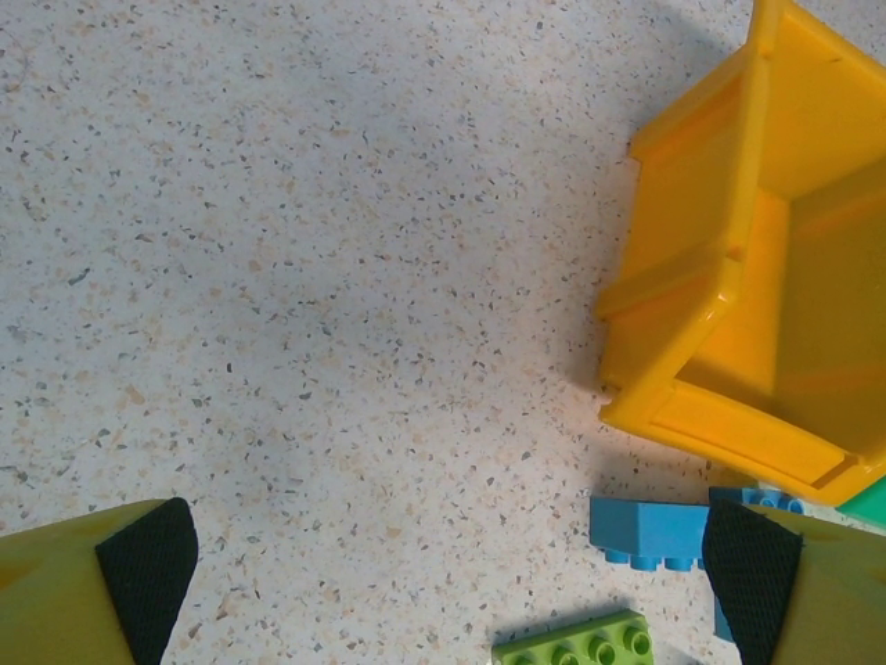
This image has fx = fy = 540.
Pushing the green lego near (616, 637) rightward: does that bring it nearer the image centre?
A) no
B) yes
A
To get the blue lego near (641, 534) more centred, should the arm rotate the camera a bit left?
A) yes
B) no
B
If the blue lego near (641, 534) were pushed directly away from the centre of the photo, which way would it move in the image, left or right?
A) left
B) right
B
